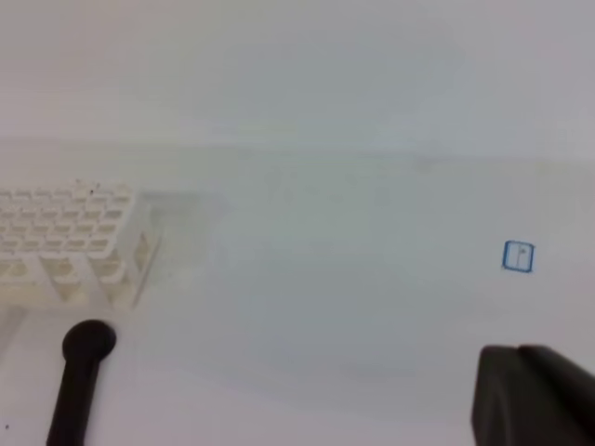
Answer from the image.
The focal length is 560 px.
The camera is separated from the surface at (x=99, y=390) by 42.9 centimetres.
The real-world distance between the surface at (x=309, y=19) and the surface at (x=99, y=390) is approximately 39.4 centimetres.
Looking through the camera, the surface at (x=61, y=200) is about 49.5 centimetres away.
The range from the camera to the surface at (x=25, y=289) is 47.7 centimetres.
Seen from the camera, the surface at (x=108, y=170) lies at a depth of 65.1 centimetres.
